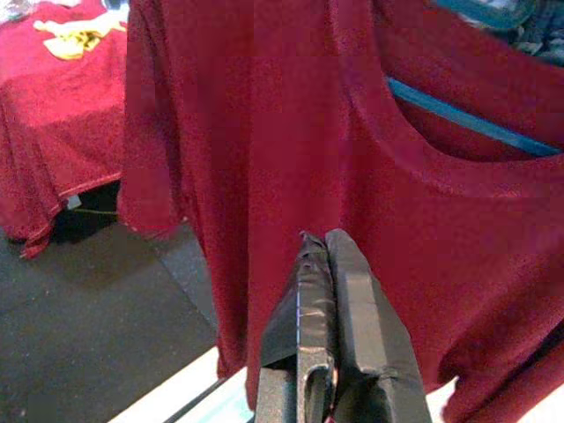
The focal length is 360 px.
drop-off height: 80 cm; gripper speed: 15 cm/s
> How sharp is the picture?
A bit soft and grainy
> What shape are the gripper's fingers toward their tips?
They taper upward to narrow, slightly rounded points.
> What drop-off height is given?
80 cm
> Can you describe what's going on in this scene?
A dark gripper points up toward a large piece of deep red fabric that hangs across most of the view. More red cloth with a small yellow item on top lies at the upper left, above a dark grey surface. Some bluish items are partly visible at the upper right.
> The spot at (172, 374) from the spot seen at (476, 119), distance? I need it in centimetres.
Roughly 89.6 cm.
